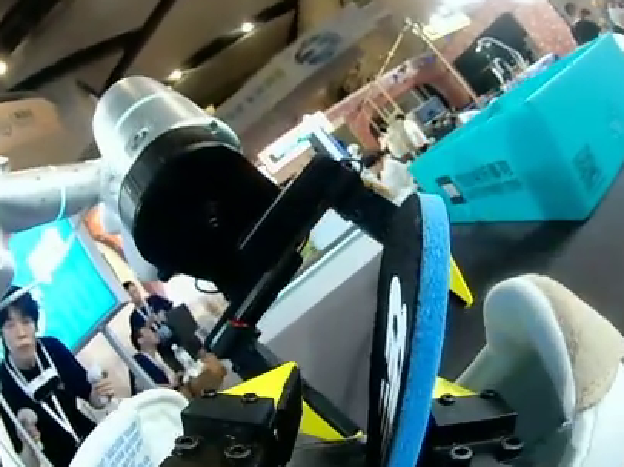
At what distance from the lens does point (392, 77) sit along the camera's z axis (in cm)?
594.9

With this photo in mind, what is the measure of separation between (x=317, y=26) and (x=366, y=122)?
2.30 m

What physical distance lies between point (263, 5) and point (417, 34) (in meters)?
3.03

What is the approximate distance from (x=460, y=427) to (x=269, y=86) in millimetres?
6933

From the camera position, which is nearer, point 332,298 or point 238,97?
point 332,298

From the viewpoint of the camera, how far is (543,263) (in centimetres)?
25.7

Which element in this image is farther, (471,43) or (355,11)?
(355,11)

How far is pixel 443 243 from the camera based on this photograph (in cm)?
6.9

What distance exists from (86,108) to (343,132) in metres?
5.01

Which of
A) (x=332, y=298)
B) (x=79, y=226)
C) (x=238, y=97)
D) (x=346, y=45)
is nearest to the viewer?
(x=332, y=298)

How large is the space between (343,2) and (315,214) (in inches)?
268.60

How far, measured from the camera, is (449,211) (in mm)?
550

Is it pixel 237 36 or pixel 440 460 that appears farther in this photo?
pixel 237 36

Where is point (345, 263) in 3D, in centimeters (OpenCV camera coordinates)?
(13.0, 11.8, 127.1)

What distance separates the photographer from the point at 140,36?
170.22 inches

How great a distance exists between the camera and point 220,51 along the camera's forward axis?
224.01 inches

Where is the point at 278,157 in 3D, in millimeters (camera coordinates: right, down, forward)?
(-696, -1560, 6516)

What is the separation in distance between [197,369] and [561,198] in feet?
6.42

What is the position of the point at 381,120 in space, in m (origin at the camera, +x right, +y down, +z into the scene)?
(1.380, -2.319, 6.211)

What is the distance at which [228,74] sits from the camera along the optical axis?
6.07 meters

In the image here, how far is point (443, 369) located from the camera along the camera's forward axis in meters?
0.25

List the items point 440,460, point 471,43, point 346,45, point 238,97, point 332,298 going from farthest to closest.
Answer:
point 238,97
point 346,45
point 471,43
point 332,298
point 440,460

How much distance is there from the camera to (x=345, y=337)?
485 mm
